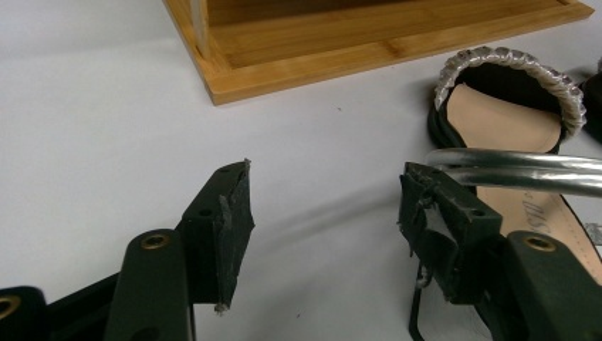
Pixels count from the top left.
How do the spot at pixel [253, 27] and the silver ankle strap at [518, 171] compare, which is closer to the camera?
the silver ankle strap at [518, 171]

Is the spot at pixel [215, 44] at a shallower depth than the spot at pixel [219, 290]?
nope

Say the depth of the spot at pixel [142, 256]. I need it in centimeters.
6.4 centimeters

